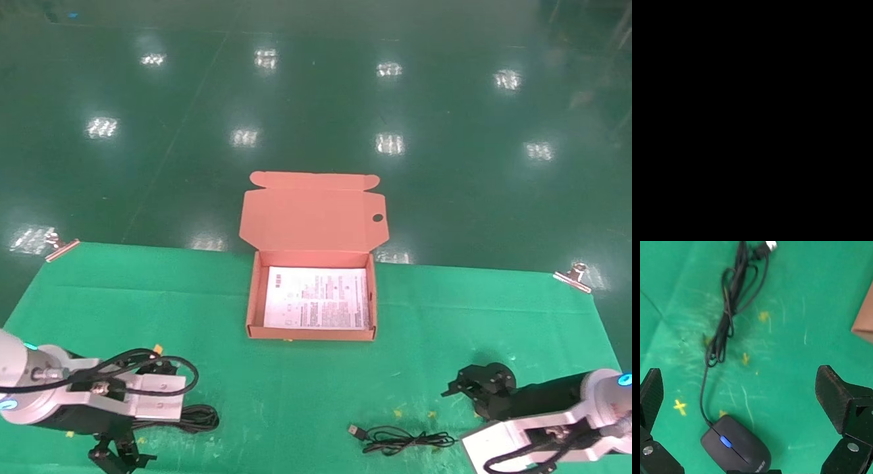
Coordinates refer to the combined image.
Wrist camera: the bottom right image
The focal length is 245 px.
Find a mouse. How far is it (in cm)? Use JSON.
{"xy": [736, 443], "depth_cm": 30.5}
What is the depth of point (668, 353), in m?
0.278
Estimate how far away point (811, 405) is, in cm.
36.0
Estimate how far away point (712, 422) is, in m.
0.314
